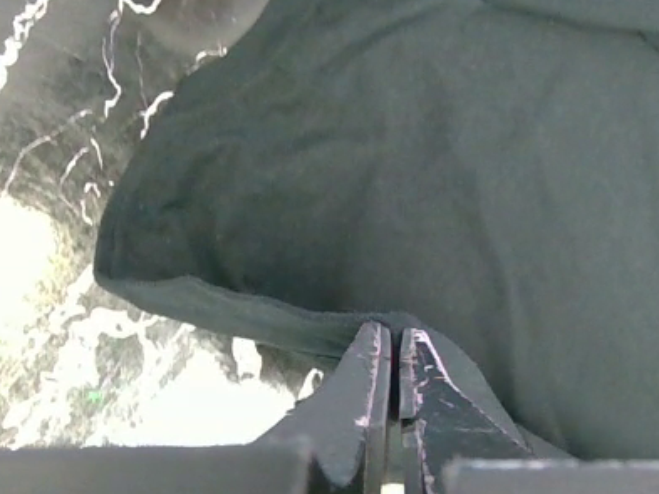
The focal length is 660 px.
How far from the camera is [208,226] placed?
0.403m

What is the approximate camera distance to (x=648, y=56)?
0.501 metres

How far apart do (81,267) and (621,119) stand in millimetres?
398

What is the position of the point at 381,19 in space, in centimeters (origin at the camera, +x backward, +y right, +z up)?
(-43.9, 3.5, 15.2)

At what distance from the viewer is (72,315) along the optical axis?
1.257ft

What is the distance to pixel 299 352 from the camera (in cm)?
40.6

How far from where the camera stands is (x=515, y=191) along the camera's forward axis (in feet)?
1.516

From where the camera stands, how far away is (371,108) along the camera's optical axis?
43.5cm

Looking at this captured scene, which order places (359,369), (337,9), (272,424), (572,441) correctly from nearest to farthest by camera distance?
(272,424) < (359,369) < (337,9) < (572,441)

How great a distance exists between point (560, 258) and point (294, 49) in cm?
24.0

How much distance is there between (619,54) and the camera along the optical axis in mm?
494

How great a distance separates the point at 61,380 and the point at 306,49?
24.6 cm

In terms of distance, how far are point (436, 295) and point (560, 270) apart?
0.104 metres

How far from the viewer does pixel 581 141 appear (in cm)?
48.0

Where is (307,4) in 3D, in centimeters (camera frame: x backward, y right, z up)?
(-42.5, -1.3, 15.5)

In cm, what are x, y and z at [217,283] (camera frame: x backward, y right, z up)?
(-40.1, -6.6, -2.2)

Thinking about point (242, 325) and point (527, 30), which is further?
point (527, 30)

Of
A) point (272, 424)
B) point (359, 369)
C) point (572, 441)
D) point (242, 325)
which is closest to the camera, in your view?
point (272, 424)

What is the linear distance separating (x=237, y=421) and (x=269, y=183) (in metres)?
0.147

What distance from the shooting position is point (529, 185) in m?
0.466

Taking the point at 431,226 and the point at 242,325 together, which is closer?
the point at 242,325

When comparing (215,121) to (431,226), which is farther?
(431,226)

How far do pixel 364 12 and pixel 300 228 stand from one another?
0.494ft
